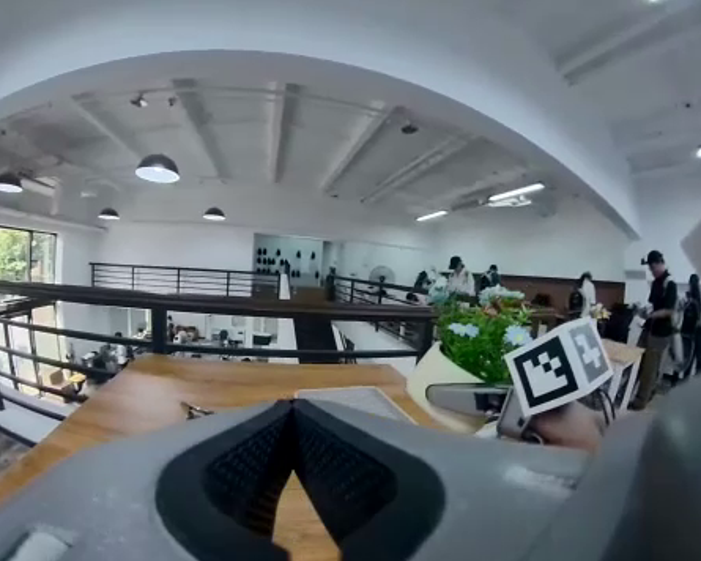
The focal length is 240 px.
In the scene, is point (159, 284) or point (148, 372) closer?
point (148, 372)

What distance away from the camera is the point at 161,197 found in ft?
17.470

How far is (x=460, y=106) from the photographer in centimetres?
130.1

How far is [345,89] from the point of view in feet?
3.991

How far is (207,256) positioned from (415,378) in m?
7.257

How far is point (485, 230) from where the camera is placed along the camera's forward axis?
248.35 inches

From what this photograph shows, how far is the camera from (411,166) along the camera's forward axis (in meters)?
5.024

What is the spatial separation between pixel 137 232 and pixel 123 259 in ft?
3.238

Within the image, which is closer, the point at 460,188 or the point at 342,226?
the point at 460,188

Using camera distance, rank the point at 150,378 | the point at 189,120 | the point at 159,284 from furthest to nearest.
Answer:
the point at 159,284 > the point at 189,120 > the point at 150,378

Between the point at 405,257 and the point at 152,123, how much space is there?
7417 mm

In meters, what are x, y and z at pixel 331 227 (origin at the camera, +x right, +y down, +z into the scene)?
(-0.547, -1.611, 7.168)

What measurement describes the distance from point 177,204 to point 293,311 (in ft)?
22.680

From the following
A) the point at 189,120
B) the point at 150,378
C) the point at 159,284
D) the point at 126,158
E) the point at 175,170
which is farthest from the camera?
the point at 159,284

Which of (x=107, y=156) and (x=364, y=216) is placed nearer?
(x=107, y=156)

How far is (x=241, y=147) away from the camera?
15.154ft

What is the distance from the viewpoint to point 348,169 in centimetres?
569.0

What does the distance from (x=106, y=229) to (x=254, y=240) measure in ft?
15.868

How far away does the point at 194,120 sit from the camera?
10.313 ft

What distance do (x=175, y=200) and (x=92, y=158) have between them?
258.2cm

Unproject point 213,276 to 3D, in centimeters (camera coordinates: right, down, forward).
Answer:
(-408.7, -13.0, 637.1)

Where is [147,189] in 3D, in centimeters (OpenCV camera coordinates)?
(-578.9, -276.3, 512.2)

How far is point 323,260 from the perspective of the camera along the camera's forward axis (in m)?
7.442
